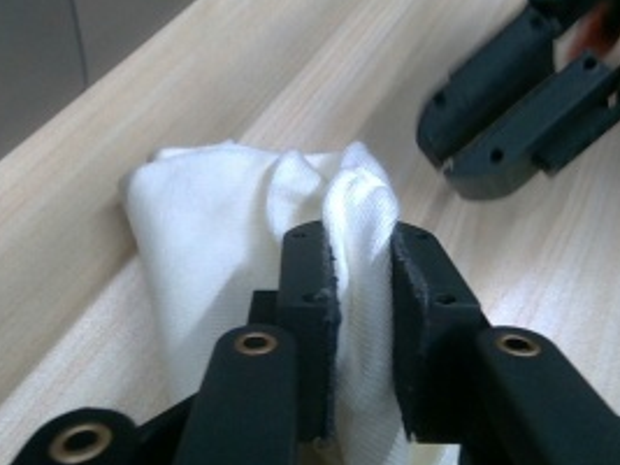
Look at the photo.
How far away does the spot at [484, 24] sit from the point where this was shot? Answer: I'd say 21.0 centimetres.
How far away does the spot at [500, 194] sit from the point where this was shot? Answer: I'd say 12.7 centimetres.
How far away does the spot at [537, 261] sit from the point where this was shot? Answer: I'd say 15.6 centimetres.
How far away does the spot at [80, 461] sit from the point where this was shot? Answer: I'd say 5.2 centimetres.
